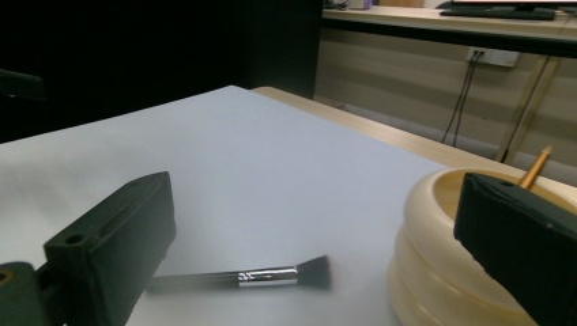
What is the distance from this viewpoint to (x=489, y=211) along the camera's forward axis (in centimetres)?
7.3

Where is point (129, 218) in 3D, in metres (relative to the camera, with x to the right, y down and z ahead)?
(-0.033, 0.012, 0.061)

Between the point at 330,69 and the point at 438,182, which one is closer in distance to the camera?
the point at 438,182

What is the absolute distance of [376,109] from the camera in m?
1.64

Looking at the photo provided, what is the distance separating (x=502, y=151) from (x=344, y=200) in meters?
1.32

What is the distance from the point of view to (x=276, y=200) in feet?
1.08

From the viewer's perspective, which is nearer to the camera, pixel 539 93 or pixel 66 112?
pixel 66 112

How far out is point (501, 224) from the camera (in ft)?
0.23

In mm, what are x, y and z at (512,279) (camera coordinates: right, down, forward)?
(54, 28, 70)

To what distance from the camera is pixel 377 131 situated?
0.53 metres

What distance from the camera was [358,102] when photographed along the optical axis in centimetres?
170.0

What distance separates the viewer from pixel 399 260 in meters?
0.20

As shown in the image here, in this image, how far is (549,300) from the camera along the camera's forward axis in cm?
6.3

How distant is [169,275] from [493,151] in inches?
59.00

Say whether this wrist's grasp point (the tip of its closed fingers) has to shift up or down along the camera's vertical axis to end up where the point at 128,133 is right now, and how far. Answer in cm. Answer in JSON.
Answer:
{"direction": "up", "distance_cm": 5.2}

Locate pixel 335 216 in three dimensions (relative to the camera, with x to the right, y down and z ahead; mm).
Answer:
(49, 57, 307)

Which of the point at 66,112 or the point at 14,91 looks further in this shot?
the point at 66,112

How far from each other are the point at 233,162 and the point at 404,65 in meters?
1.32

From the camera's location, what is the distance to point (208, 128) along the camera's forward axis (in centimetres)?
48.8

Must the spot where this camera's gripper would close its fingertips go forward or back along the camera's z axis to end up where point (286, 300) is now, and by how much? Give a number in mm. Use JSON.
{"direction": "forward", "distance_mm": 113}

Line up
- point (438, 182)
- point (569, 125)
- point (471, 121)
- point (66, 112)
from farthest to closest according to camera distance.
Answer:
point (471, 121), point (569, 125), point (66, 112), point (438, 182)

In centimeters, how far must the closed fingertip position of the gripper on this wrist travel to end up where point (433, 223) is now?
9.4

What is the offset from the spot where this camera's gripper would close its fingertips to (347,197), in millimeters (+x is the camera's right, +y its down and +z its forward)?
(58, 34, 221)

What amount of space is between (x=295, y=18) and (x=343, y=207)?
1129mm

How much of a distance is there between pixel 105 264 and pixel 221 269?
208 millimetres

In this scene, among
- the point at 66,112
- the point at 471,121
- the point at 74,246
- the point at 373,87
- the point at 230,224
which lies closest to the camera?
the point at 74,246

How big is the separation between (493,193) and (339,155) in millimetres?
343
